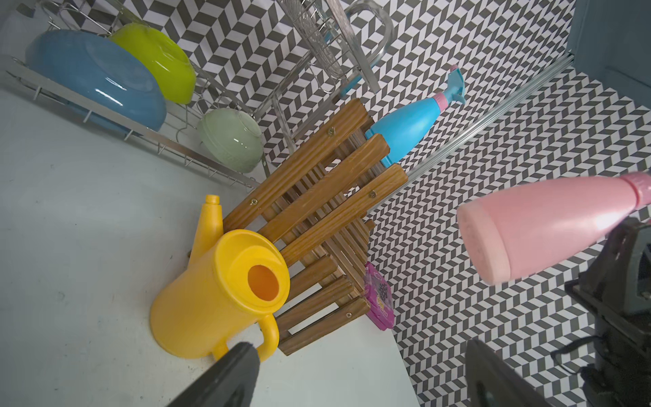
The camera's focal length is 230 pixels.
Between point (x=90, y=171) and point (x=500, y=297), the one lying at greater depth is point (x=500, y=297).
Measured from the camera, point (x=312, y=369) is forty centimetres away.
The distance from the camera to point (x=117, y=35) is thirty-three centimetres.
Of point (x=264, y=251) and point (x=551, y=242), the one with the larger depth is point (x=264, y=251).
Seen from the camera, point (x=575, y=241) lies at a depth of twenty-one centimetres.
